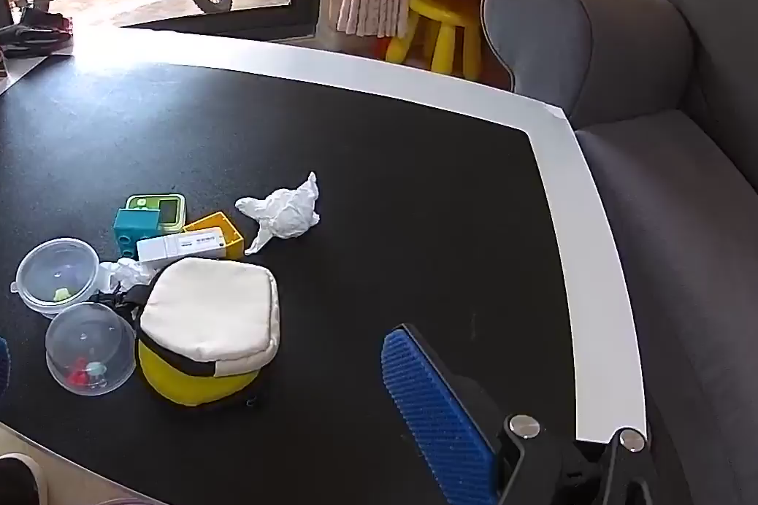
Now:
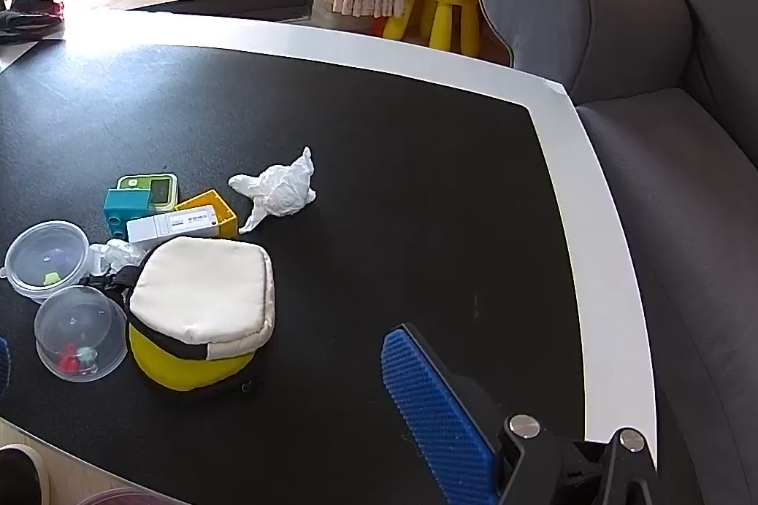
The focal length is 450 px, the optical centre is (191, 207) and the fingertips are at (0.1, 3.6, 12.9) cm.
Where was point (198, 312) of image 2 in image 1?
[206, 331]
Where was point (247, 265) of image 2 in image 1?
[253, 286]
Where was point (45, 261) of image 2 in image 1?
[56, 277]
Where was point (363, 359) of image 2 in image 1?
[365, 372]
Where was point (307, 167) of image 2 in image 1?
[312, 191]
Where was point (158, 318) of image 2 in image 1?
[167, 336]
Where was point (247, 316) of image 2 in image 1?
[254, 335]
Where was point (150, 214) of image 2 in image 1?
[159, 235]
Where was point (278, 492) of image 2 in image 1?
[283, 503]
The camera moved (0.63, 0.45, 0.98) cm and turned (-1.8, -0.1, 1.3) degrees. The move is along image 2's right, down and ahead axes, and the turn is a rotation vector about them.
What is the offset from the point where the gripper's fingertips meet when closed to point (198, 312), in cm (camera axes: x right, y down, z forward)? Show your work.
Same point in image 1: (206, 331)
Lens distortion: too large to triangulate
Estimated depth ≈ 22.3 cm
Right of the camera = (x − centre x) × depth / focal length = (198 − 191) × 22.3 / 450 = 0.3 cm
Down from the camera = (y − centre y) × depth / focal length = (312 − 207) × 22.3 / 450 = 5.2 cm
From the fingertips = (right, down, depth) − fingertips = (0.3, 5.2, 22.3) − (0.1, 3.6, 12.9) = (0.2, 1.6, 9.4) cm
Would the fingertips close on that exact spot? no
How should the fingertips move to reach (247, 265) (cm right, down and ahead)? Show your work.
Same point in image 1: (253, 286)
Lens distortion: small
Corrected for the turn = (253, 286) rotated by (1.8, 0.1, -1.3) degrees = (255, 270)
Shift in x = 255 − 247 = 8 px, too small to triangulate
Estimated depth ≈ 24.9 cm
Right of the camera = (x − centre x) × depth / focal length = (247 − 191) × 24.9 / 450 = 3.1 cm
Down from the camera = (y − centre y) × depth / focal length = (265 − 207) × 24.9 / 450 = 3.2 cm
From the fingertips = (right, down, depth) − fingertips = (3.1, 3.2, 24.9) − (0.1, 3.6, 12.9) = (3.0, -0.4, 12.0) cm
Would the fingertips close on that exact spot? no
